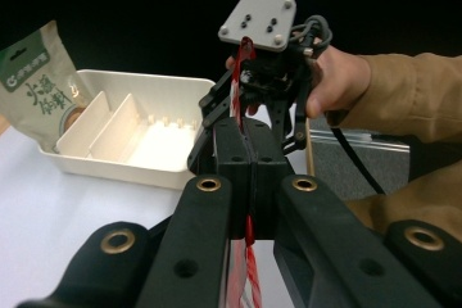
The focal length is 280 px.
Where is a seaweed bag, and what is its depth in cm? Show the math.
Pixel: (27, 81)
Edge pixels: (10, 47), (60, 135)
Size in pixels = sqrt((60 - 10)**2 + (135 - 47)**2) = 101 px
Real size ~ 12.1 cm
Distance from the camera = focal length * real size / size in pixels = 280 * 12.1 / 101 = 33.5 cm
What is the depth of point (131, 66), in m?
1.016
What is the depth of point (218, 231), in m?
0.060
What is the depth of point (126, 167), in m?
0.350
